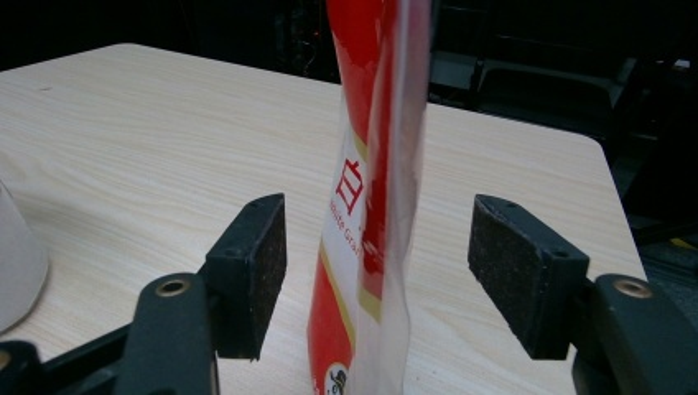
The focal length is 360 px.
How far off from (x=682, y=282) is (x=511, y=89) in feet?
2.50

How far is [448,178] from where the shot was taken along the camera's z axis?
1.154ft

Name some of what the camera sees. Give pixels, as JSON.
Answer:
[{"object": "bag", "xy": [372, 198]}]

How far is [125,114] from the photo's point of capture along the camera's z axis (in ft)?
1.39

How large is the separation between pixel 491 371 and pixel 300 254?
0.467 feet

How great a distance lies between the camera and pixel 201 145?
375 mm

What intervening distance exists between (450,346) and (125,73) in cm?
57.4

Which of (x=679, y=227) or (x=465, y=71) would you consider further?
(x=465, y=71)

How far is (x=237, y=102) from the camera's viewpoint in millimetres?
468

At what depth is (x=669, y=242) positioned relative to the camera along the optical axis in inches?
46.28

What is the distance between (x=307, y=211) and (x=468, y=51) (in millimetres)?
1466

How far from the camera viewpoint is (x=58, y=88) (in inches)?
18.62

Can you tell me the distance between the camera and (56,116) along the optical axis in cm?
41.0

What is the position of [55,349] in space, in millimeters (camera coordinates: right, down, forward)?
(-161, 83, 195)

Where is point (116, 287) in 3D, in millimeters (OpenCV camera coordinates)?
(-150, 58, 229)

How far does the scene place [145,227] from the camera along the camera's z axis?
274 millimetres

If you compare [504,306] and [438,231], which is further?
[438,231]

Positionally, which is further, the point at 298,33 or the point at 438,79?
the point at 298,33
